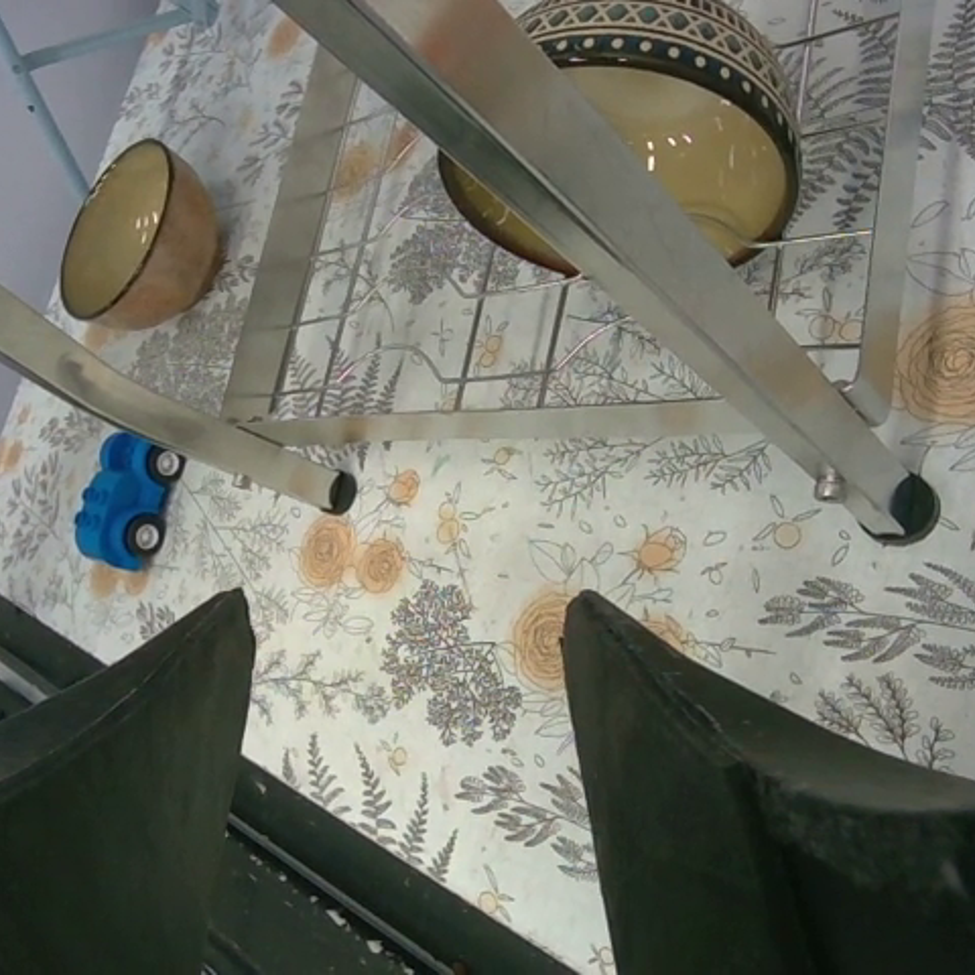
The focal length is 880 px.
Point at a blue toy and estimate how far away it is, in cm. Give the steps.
Pixel: (118, 523)
Endpoints: (85, 488), (161, 513)
Size in pixels = √((161 − 85)² + (513 − 488)²) = 80 px
Physical size ≈ 4.9 cm
Depth = focal length × physical size / size in pixels = 880 × 4.9 / 80 = 53.9 cm
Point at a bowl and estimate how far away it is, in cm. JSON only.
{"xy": [112, 258], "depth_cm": 62.3}
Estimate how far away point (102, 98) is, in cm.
82.9
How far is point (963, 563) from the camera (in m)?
0.26
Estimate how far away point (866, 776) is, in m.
0.07
